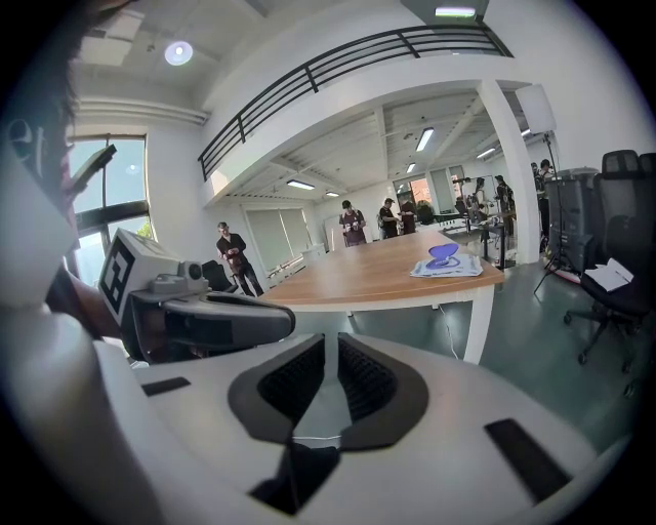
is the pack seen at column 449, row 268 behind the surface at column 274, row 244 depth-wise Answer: no
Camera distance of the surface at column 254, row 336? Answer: about 10 centimeters
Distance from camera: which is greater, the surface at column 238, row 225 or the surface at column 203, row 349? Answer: the surface at column 238, row 225
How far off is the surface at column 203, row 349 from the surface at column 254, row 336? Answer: about 5 centimeters
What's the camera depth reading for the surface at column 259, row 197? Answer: about 454 centimeters
